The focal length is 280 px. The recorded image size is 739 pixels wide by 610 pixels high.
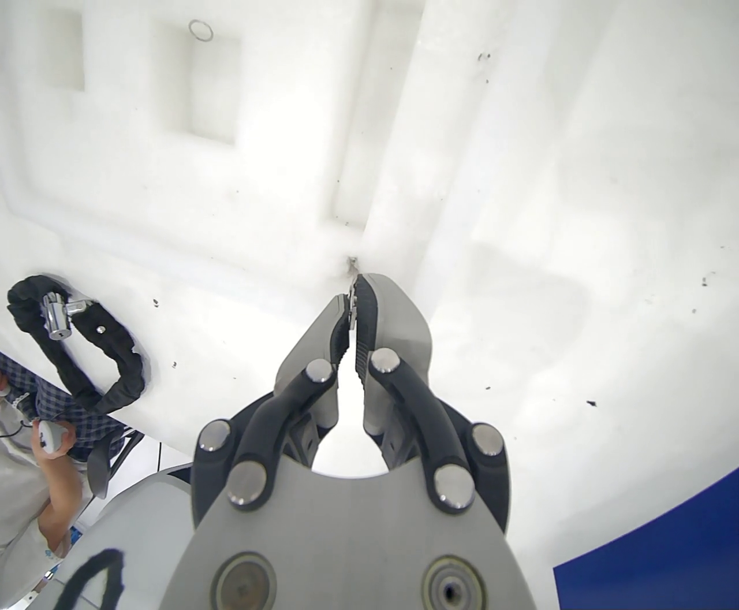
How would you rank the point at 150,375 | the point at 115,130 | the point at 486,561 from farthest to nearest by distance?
1. the point at 150,375
2. the point at 115,130
3. the point at 486,561

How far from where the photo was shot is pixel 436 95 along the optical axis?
0.116 m

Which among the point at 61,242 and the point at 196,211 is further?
the point at 61,242

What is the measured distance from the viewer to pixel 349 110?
12.6cm

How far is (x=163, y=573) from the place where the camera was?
35.7 centimetres

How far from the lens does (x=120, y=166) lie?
0.560 feet

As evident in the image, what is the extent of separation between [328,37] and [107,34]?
0.132m

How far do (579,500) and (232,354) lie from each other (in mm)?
382

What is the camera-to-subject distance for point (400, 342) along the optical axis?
0.298 ft

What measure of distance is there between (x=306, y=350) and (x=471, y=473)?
0.061 metres

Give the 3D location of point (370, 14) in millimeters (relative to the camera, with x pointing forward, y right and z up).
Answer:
(109, 5, 118)

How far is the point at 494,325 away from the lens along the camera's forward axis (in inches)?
7.47

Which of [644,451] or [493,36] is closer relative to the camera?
[493,36]

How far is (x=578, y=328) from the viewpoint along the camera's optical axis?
0.175 metres

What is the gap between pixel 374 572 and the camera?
0.151ft

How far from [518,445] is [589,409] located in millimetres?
70

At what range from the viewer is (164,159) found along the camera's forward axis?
16.2cm

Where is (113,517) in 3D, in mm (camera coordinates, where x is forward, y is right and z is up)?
(389, -385, -353)

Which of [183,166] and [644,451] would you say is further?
[644,451]

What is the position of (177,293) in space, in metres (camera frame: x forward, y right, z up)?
(0.249, -0.167, -0.001)

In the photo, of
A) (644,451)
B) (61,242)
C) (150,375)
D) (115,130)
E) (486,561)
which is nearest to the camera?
(486,561)

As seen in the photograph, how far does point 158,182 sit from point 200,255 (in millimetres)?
51

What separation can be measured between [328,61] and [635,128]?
0.151m
